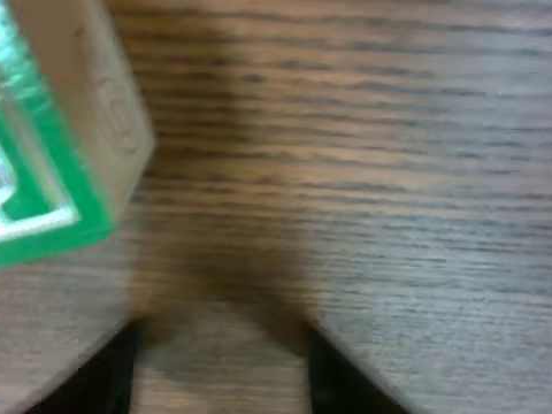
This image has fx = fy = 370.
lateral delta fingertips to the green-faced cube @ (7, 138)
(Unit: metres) Close to 0.026 metres to the left.
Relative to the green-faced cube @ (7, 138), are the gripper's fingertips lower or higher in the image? In the image, the gripper's fingertips appear lower than the green-faced cube @ (7, 138).
